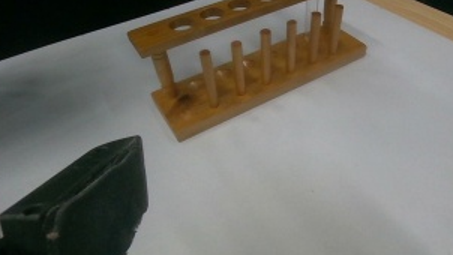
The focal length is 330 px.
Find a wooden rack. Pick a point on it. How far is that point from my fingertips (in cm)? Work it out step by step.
Where the fingertips would meet: pixel (296, 149), depth ≈ 11.2 cm
Wooden rack: pixel (200, 101), depth ≈ 32.2 cm
Forward = object depth - fingertip depth = 32.2 - 11.2 = 21.0 cm
Right of the fingertips ≈ -7.9 cm
Down from the fingertips ≈ -3.5 cm
Total distance = √(forward² + right² + down²) = √(21.0² + (-7.9)² + (-3.5)²) = 22.7 cm
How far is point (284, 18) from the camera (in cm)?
45.8
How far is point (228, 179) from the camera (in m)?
0.274
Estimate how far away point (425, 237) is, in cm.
23.3
